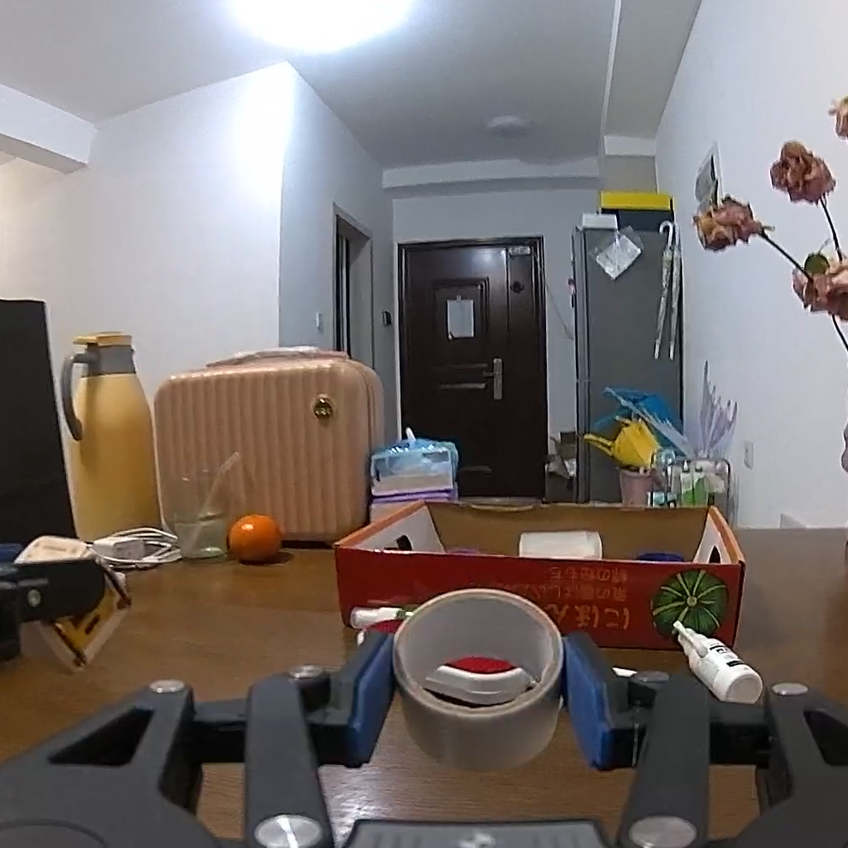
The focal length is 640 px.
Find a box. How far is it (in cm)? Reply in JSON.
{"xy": [379, 568], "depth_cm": 51.3}
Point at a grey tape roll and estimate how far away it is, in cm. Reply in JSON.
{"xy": [465, 622], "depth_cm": 15.4}
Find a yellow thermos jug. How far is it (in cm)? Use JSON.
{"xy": [108, 414], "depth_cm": 80.4}
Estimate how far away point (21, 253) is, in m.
3.00
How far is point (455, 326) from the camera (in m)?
4.97
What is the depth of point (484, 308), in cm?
491.9
